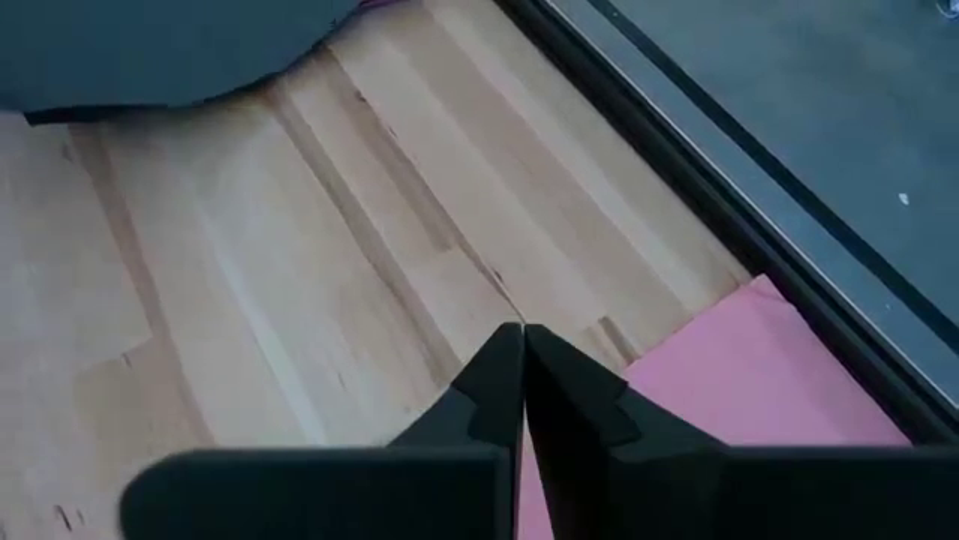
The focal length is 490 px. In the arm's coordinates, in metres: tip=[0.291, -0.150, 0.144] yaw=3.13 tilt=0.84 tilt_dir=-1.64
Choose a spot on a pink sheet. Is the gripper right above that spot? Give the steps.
Pink sheet: pixel (749, 374)
Going straight down, the gripper lands at: (478, 447)
Offset right in the picture ≈ 0.154 m
Offset up in the picture ≈ 0.041 m
Picture right, in the arm's axes = (cos(yaw), sin(yaw)) = (cos(3.13), sin(3.13)) = (-1.000, 0.012)
Picture up, in the arm's axes = (-sin(yaw), cos(yaw)) = (-0.012, -1.000)
Move = offset right × picture right + offset up × picture up = 0.154 × (-1.000, 0.012) + 0.041 × (-0.012, -1.000) = (-0.154, -0.039) m
Goal = tip + move = (0.291, -0.150) + (-0.154, -0.039) = (0.137, -0.189) m
Distance to move = √((-0.154)² + (-0.039)²) = 0.159 m
Lined up (within 0.02 m)? 0.159 ≥ 0.02, so no
